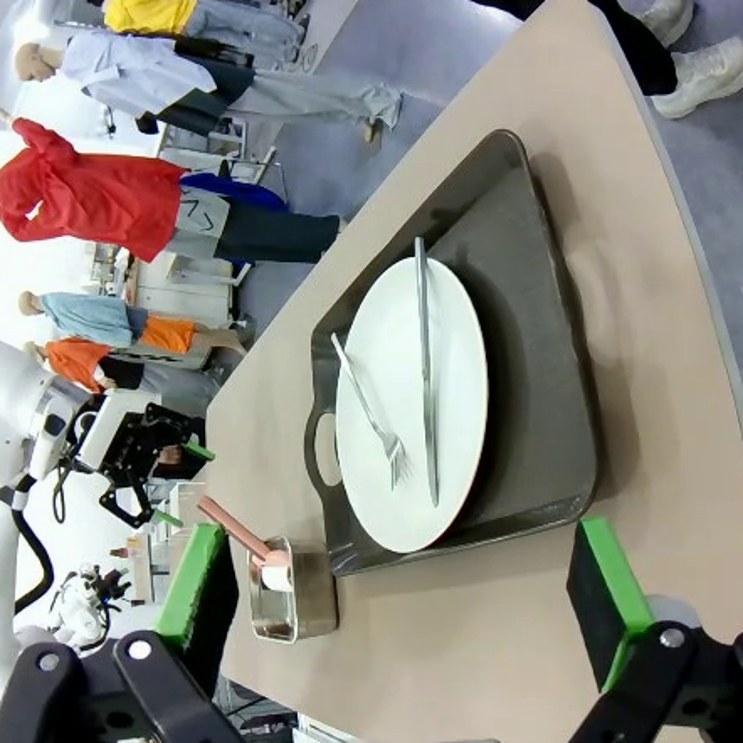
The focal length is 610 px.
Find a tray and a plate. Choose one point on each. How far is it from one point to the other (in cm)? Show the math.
Tray: at (483, 222), depth ≈ 47.5 cm
Plate: at (400, 516), depth ≈ 52.5 cm
Offset across the image ≈ 25.5 cm
Depth offset = 52.5 - 47.5 = 5.0 cm
Straight-line distance = sqrt(offset across the image^2 + depth offset^2) = sqrt(25.5^2 + 5.0^2) = 26.0 cm
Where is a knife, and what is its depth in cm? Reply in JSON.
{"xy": [419, 242], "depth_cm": 51.2}
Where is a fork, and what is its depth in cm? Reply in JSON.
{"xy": [392, 447], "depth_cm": 54.9}
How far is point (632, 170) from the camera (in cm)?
35.6
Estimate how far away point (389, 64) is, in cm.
258.2
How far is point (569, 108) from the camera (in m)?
0.411
